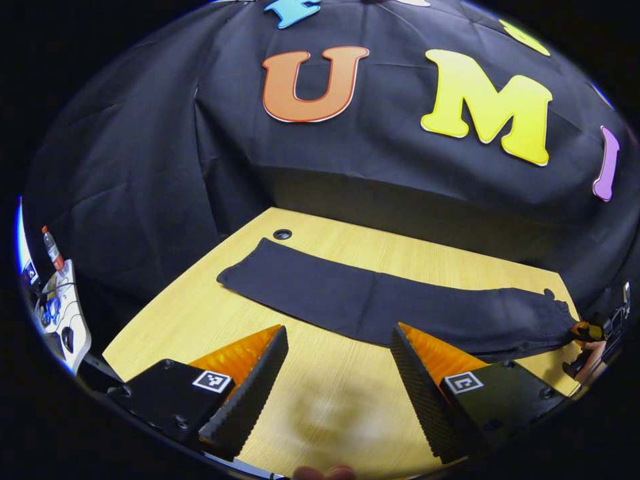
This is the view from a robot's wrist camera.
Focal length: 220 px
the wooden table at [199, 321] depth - 337 millimeters
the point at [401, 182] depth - 468 millimeters
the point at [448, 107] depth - 312 millimeters
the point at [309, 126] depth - 471 millimeters
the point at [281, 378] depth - 259 millimeters
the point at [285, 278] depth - 445 millimeters
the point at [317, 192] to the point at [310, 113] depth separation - 139 millimeters
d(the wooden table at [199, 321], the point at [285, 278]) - 210 millimeters
